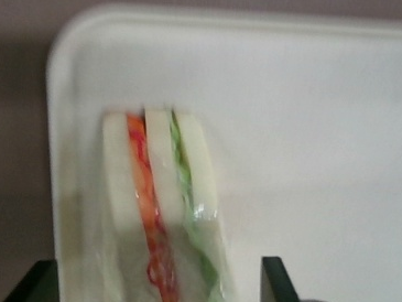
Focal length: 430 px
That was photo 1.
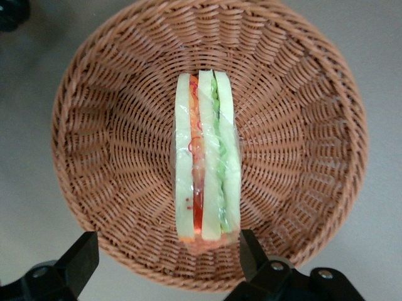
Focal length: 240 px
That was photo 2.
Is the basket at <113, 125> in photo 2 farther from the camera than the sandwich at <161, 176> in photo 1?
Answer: Yes.
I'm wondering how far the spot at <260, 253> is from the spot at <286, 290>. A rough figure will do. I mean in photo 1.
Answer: 14 cm.
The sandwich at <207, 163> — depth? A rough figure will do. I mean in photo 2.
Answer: 19 cm.
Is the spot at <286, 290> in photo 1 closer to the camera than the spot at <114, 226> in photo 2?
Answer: Yes.
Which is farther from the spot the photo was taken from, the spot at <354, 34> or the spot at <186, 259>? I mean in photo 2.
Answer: The spot at <186, 259>.
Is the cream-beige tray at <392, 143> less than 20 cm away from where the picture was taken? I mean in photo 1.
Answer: No.
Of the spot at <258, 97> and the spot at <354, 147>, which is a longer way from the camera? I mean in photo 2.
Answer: The spot at <258, 97>.
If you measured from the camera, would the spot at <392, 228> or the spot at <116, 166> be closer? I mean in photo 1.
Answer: The spot at <116, 166>.
